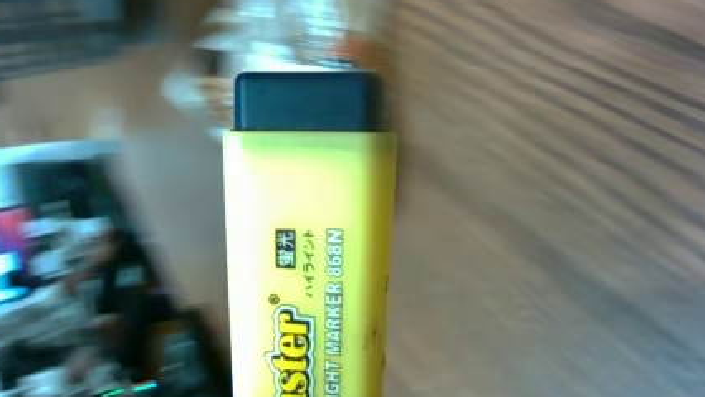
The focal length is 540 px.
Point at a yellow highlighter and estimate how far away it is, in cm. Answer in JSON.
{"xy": [310, 154], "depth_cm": 7.5}
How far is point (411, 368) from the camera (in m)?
0.227
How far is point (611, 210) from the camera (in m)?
0.134
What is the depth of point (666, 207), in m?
0.122
